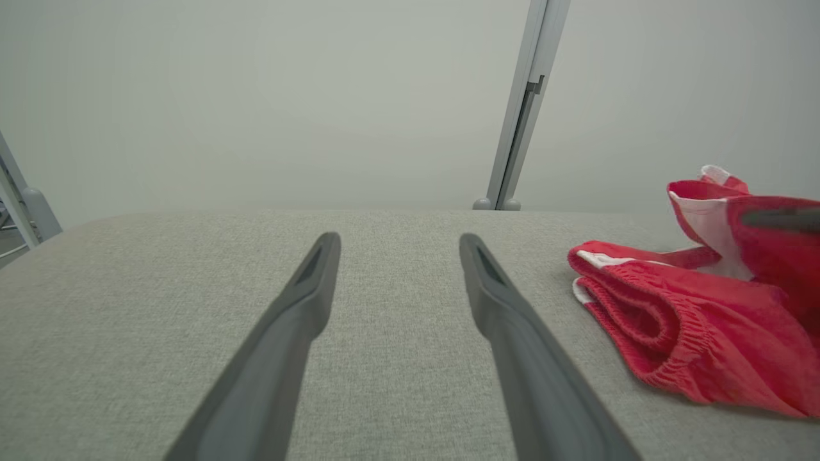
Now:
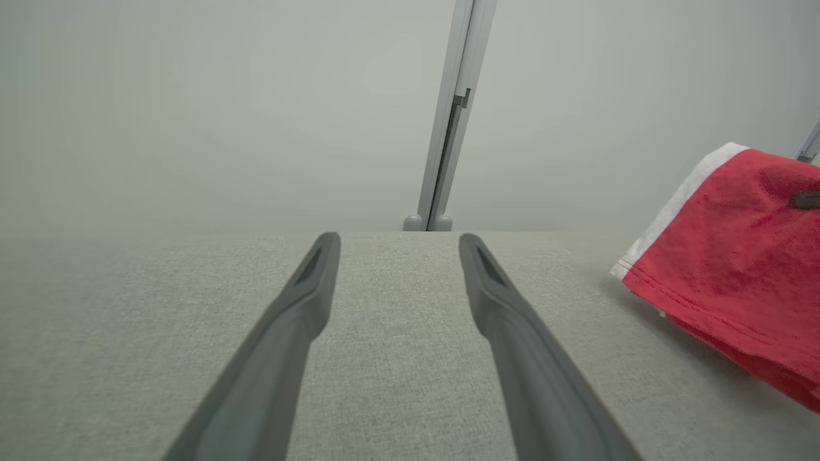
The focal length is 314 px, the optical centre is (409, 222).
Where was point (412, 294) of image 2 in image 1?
[505, 257]
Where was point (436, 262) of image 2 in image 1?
[521, 234]
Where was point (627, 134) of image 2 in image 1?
[708, 116]
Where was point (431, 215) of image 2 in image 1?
[500, 198]
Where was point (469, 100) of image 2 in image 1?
[543, 86]
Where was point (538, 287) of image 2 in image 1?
hidden
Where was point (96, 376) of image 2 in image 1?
hidden
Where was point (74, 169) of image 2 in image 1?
[201, 156]
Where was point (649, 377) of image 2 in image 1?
hidden
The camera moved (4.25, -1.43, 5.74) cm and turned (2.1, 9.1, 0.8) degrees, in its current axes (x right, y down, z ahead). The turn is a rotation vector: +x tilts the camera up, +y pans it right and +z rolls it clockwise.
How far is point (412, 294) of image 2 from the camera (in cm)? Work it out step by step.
Match in image 1: (505, 257)
Lens distortion: small
Corrected for the turn = (505, 257) rotated by (-2.1, -9.1, -0.8) degrees = (453, 266)
Disparity in x = 453 − 412 = 41 px
Pixels from centre = 453 − 409 = 44 px
Depth = (focal length × move right − pixels from centre × move ahead) / disparity = (314 × 4.25 − 44 × 5.74) / 41 = (1334.5 − 252.56) / 41 = 1081.94 / 41 = 26.4 cm
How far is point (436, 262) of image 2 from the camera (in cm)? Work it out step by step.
Match in image 1: (521, 234)
Lens distortion: small
Corrected for the turn = (521, 234) rotated by (-2.1, -9.1, -0.8) degrees = (468, 244)
Disparity in x = 468 − 436 = 32 px
Pixels from centre = 468 − 409 = 59 px
Depth = (focal length × move right − pixels from centre × move ahead) / disparity = (314 × 4.25 − 59 × 5.74) / 32 = (1334.5 − 338.66) / 32 = 995.84 / 32 = 31.1 cm
